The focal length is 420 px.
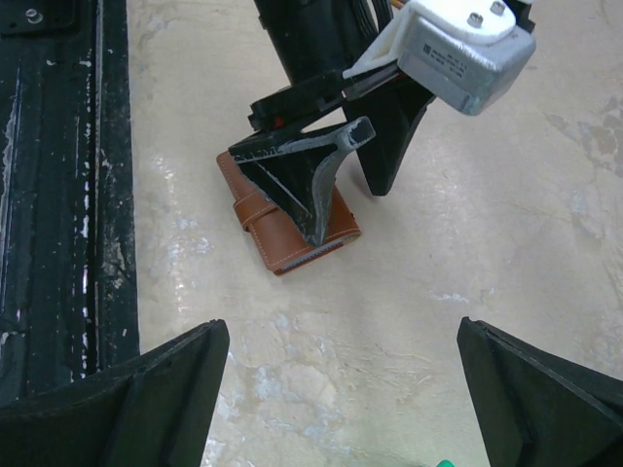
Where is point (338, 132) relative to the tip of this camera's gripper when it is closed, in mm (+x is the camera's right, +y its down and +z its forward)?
(1, -83, 44)

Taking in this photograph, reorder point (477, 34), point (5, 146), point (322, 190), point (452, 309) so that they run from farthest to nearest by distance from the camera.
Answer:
point (5, 146)
point (452, 309)
point (322, 190)
point (477, 34)

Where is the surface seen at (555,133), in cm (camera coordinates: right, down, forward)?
(21.4, -8.8, 35.3)

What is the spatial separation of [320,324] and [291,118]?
5.90 inches

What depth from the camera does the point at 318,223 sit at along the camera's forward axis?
0.886 ft

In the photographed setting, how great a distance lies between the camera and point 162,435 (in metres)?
0.10

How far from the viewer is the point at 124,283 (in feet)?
1.11

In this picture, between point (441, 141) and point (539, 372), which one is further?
point (441, 141)

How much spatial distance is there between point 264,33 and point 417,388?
0.35 m

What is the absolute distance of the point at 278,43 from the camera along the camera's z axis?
0.23 meters

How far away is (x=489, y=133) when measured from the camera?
14.10 inches

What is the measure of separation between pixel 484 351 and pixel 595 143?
322mm

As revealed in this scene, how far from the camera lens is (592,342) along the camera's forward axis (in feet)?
0.95

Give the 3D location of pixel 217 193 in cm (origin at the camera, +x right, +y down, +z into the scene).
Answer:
(-7.7, -3.3, 35.7)

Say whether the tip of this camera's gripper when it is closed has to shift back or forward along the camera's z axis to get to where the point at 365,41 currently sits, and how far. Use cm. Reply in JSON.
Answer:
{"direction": "forward", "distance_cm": 7.3}

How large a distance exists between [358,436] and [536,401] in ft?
0.73

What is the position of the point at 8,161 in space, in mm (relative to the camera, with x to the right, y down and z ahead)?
(-253, -61, 375)

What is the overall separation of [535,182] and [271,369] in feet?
0.85

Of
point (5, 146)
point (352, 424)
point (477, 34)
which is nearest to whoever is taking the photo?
point (477, 34)

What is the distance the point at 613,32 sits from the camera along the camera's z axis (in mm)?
388

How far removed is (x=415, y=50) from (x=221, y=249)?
22.5 centimetres

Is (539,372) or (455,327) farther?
(455,327)

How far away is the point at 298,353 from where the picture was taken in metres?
0.30

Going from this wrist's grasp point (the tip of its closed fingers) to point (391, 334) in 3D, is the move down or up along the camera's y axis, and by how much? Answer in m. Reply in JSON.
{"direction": "down", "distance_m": 0.036}

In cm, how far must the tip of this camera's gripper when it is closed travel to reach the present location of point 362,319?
16.8

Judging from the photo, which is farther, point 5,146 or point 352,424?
point 5,146

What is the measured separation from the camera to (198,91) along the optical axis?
0.40m
